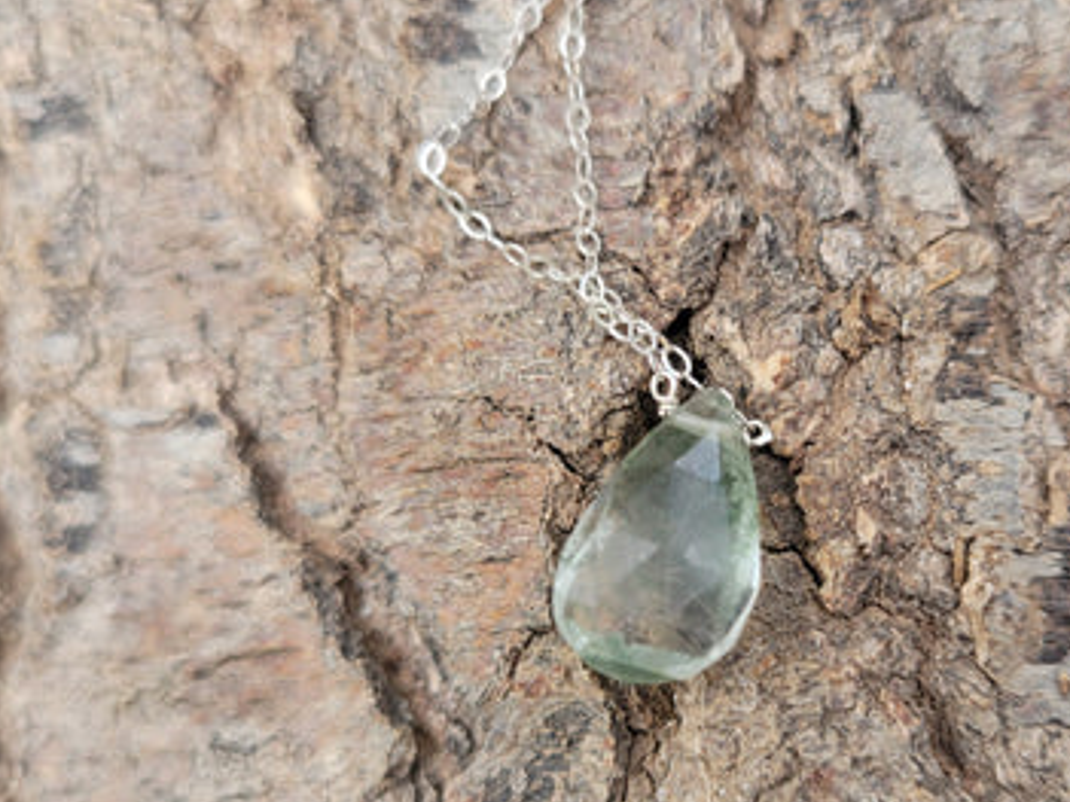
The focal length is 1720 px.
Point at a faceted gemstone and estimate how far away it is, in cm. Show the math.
Location: (666, 550)
Opposite edges: (617, 678), (724, 394)
Span in the image = sqrt((724 - 617)^2 + (678 - 394)^2) = 303 px
Actual span ≈ 1.6 cm
Distance = focal length * actual span / span in the image = 1720 * 1.6 / 303 = 9.1 cm
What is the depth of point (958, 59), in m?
0.09
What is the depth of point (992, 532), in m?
0.09
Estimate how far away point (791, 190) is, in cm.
9.0
